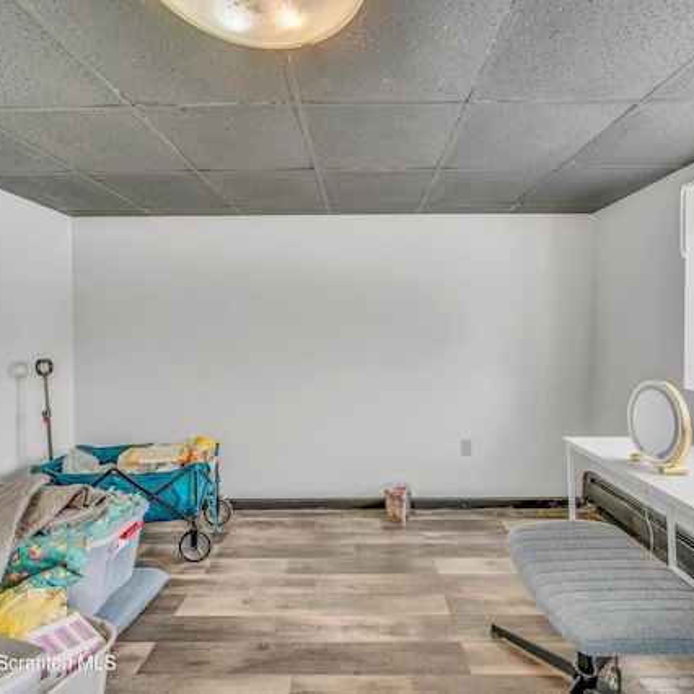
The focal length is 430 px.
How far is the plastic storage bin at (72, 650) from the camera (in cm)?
142.7
